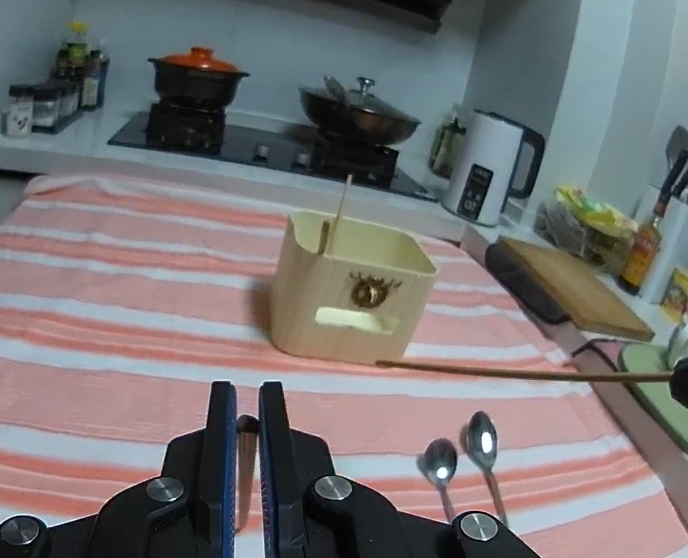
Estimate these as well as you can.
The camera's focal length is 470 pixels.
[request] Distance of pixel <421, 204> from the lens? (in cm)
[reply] about 105 cm
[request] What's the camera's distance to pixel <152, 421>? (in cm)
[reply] about 36 cm
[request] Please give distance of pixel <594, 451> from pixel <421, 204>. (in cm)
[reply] about 68 cm
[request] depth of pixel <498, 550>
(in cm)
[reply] about 6 cm
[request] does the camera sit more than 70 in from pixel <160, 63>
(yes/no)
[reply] no
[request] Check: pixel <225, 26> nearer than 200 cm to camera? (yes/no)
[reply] yes
